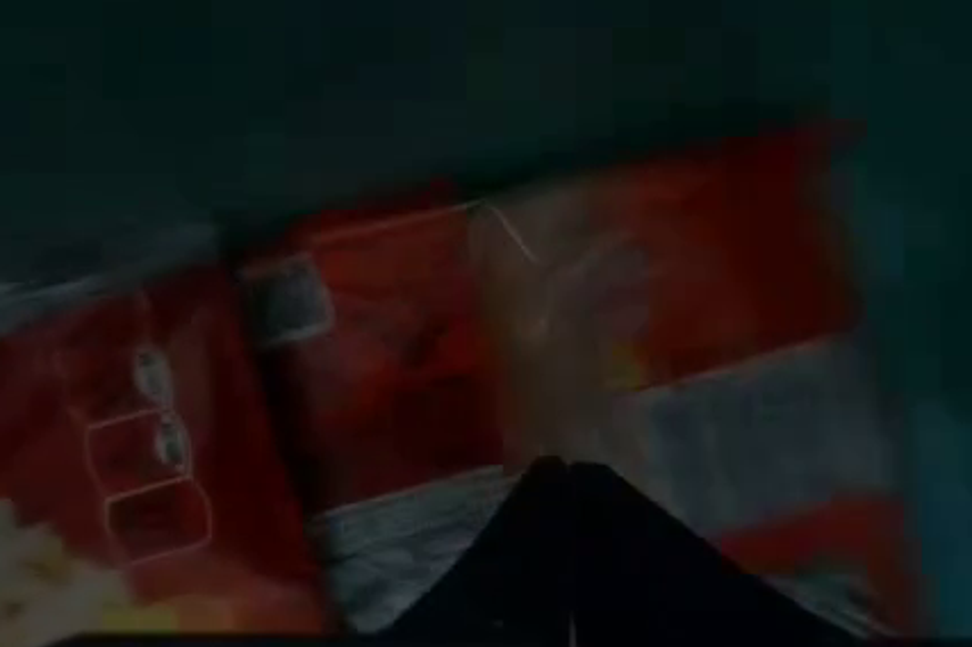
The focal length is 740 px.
The popcorn bag at (71, 422) lies to the gripper's left.
The along-axis distance from the fingertips to the popcorn bag at (71, 422) works out to 2.4 centimetres.
